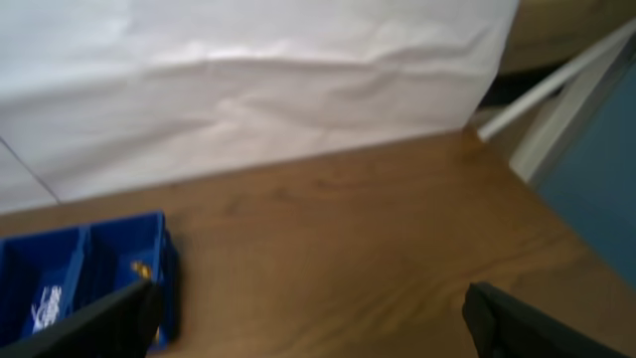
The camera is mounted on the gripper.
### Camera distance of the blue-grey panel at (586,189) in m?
0.942 m.

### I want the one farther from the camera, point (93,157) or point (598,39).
Point (598,39).

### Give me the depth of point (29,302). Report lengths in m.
0.431 m.

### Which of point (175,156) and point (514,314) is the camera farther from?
Point (175,156).

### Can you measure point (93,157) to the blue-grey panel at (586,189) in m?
1.219 m.

